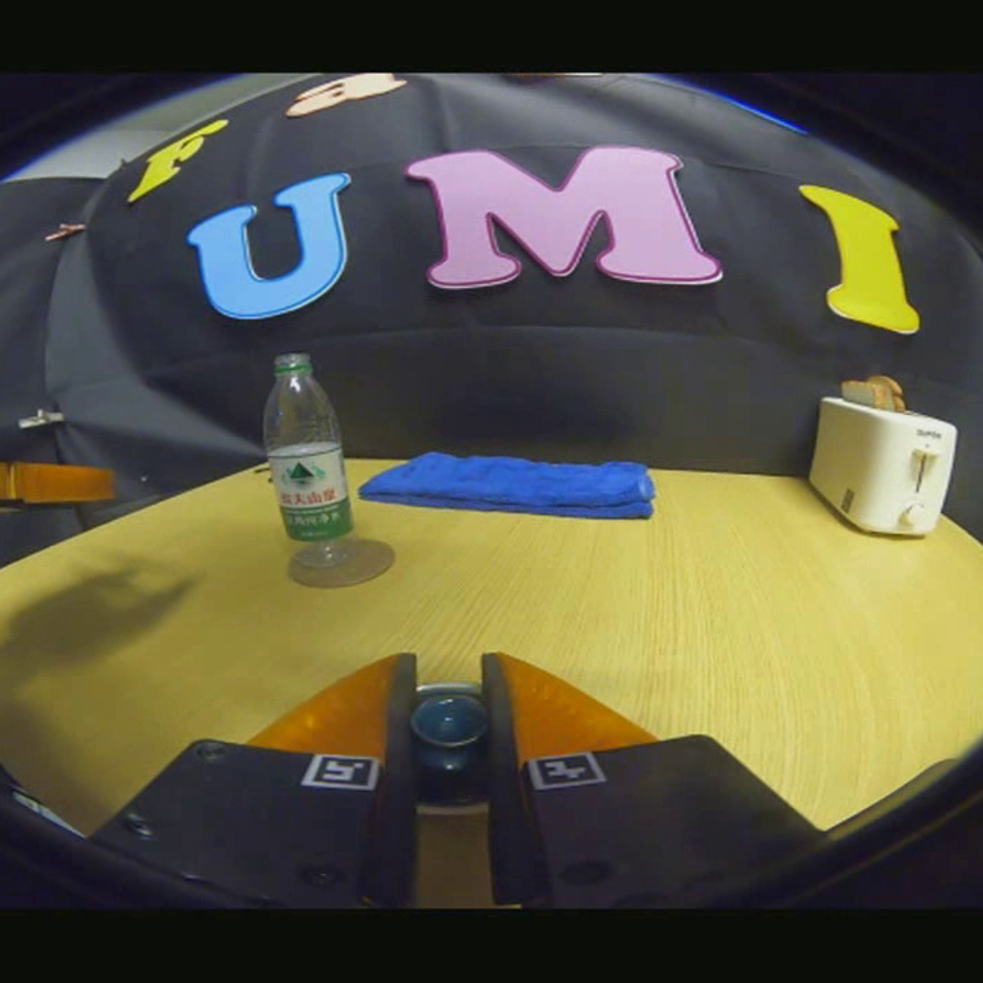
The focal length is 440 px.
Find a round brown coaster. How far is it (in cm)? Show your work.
Pixel: (367, 554)
Edges: (293, 579), (393, 551)
Apparent size = √((393 − 293)² + (579 − 551)²) = 104 px
Actual size ≈ 10.4 cm
Distance from the camera = focal length × actual size ÷ apparent size = 440 × 10.4 ÷ 104 = 44.0 cm
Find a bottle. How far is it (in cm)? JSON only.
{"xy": [301, 428], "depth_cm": 34.7}
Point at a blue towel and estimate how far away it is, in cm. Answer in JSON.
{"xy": [447, 482], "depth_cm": 59.0}
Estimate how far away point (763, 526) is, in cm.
40.6
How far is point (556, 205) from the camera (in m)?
0.459
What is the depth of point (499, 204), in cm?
47.9
